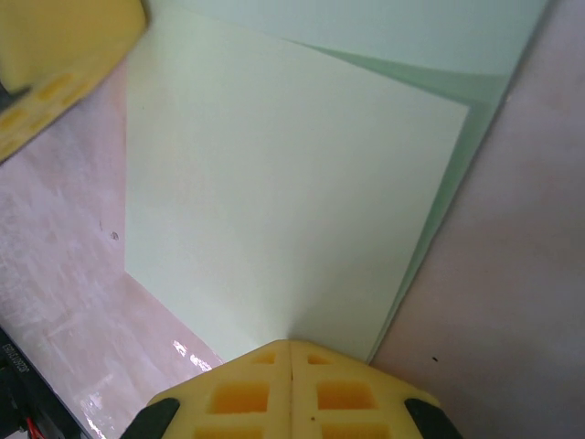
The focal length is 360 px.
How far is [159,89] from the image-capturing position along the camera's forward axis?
9.6 cm

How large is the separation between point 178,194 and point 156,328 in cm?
6.0

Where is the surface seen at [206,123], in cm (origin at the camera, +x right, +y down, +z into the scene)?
(-2.1, -2.5, 8.9)

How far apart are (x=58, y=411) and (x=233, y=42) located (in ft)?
0.996

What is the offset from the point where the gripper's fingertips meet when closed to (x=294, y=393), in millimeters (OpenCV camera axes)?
(0, -5, -29)

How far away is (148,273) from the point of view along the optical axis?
127mm

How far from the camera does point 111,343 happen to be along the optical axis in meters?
0.167

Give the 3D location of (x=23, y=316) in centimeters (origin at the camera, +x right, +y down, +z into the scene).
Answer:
(-19.4, 6.7, 25.6)

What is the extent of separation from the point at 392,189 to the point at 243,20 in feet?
0.153

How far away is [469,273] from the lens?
0.060m

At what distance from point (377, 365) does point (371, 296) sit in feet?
0.054

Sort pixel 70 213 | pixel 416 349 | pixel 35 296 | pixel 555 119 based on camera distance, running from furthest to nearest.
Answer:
1. pixel 35 296
2. pixel 70 213
3. pixel 416 349
4. pixel 555 119

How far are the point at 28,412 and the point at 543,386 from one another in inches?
14.49

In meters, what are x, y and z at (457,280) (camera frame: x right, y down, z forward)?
(0.029, 0.010, 0.062)

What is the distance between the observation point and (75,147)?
13.5 centimetres

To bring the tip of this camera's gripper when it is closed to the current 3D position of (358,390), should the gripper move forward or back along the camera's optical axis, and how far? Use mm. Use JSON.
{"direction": "back", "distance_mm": 24}

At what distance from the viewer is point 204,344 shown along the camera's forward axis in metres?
0.118

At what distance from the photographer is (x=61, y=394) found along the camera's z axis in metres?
0.255

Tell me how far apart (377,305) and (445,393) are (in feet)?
0.069

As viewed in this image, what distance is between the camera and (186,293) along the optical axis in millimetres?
116

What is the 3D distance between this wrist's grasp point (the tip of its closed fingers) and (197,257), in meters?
0.040

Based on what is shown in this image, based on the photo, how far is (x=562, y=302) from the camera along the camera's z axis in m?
0.053

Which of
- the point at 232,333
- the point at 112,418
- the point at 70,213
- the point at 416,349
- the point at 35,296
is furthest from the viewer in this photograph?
the point at 35,296

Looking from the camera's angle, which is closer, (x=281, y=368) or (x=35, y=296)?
(x=281, y=368)

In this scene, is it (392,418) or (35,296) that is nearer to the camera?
(392,418)

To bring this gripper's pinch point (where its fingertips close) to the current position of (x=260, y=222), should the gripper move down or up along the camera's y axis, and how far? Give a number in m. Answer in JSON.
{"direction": "up", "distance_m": 0.036}

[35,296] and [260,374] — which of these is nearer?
[260,374]
